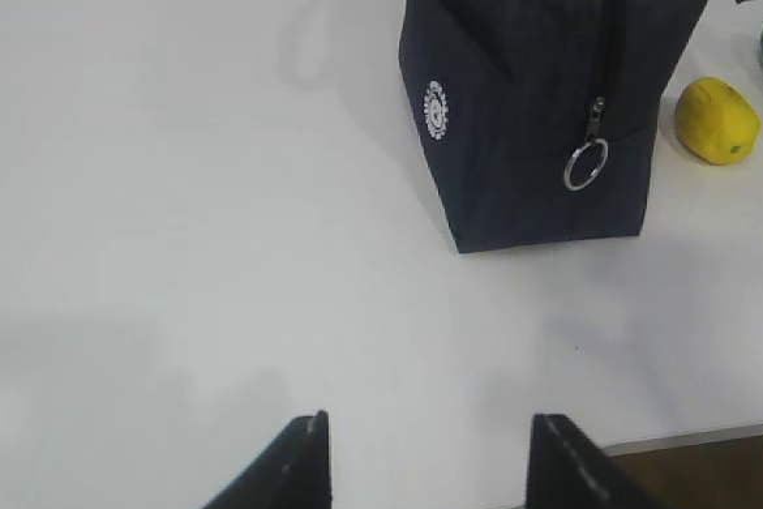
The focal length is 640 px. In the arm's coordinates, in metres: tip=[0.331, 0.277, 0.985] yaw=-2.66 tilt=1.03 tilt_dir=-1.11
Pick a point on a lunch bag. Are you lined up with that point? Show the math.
Lunch bag: pixel (541, 110)
Spot straight below the gripper: below the picture
Gap right in the picture ≈ 0.059 m
Gap up in the picture ≈ 0.213 m
Picture right, in the arm's axes = (cos(yaw), sin(yaw)) = (cos(-2.66), sin(-2.66)) = (-0.886, -0.463)
Picture up, in the arm's axes = (-sin(yaw), cos(yaw)) = (0.463, -0.886)
Move = gap right · picture right + gap up · picture up = 0.059 · (-0.886, -0.463) + 0.213 · (0.463, -0.886) = (0.046, -0.216) m
Goal = tip + move = (0.331, 0.277) + (0.046, -0.216) = (0.377, 0.061) m
Length of the move = √(0.046² + (-0.216)²) = 0.221 m
Lined up (within 0.02 m)? 0.221 ≥ 0.02, so no
